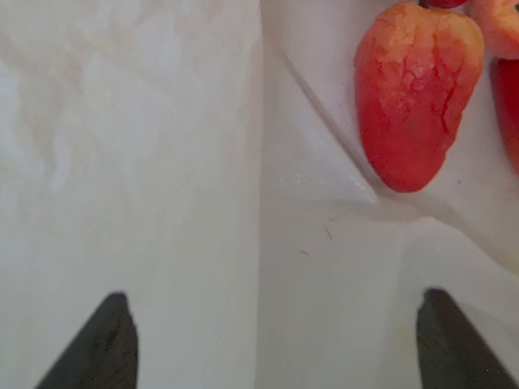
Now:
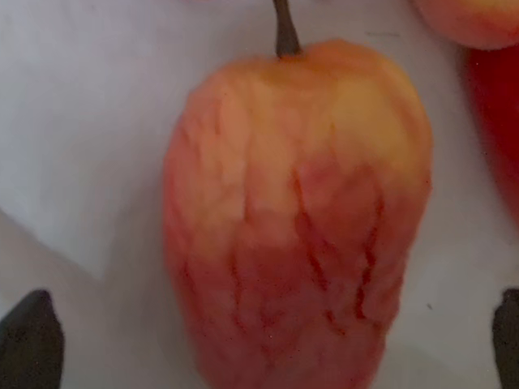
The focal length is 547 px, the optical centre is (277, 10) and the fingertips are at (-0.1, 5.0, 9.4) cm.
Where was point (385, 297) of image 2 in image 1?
[454, 117]
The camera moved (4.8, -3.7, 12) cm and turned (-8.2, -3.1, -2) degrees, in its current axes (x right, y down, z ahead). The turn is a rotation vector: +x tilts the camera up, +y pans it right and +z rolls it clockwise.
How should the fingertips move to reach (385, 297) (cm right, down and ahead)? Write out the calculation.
Same point in image 1: (454, 117)
Lens distortion: small
Without the rotation = (454, 117) rotated by (8.2, 3.1, 2) degrees = (481, 45)
Parallax in y = 45 − 297 = -252 px
Pixels from centre = 45 − 10 = 35 px
Depth = (focal length × move down − pixels from centre × move ahead) ÷ parallax = (547 × (-3.7) − 35 × 12) ÷ (-252) = (-2023.9 − 420) ÷ (-252) = -2443.9 ÷ (-252) = 9.7 cm
Right of the camera ≈ 1.9 cm
Down from the camera ≈ 4.8 cm
From the fingertips = (right, down, depth) − fingertips = (1.9, 4.8, 9.7) − (-0.1, 5.0, 9.4) = (2.0, -0.2, 0.3) cm
Between the fingers? maybe
